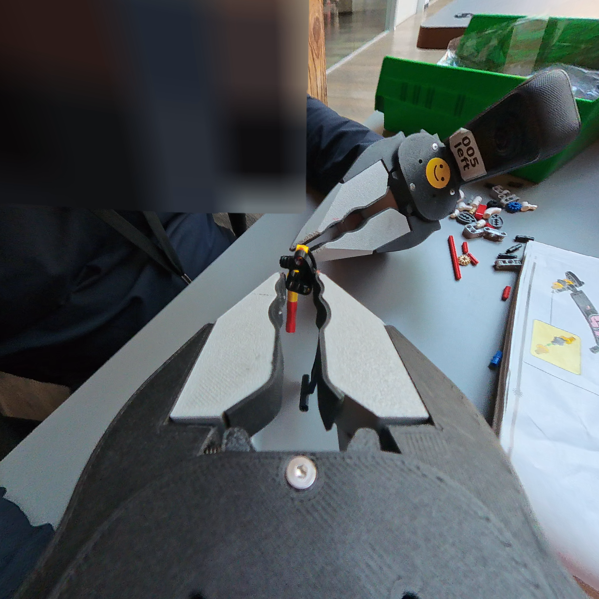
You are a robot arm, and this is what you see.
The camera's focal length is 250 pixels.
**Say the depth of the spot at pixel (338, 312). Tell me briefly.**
It's 0.10 meters away.

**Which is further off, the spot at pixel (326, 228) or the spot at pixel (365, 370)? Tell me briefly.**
The spot at pixel (326, 228) is further.

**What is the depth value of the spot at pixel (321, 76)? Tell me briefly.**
About 0.84 meters from the camera.

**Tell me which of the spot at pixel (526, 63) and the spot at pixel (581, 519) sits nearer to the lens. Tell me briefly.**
Pretty sure it's the spot at pixel (581, 519).

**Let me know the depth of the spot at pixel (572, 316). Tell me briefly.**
I'd estimate 0.22 meters.

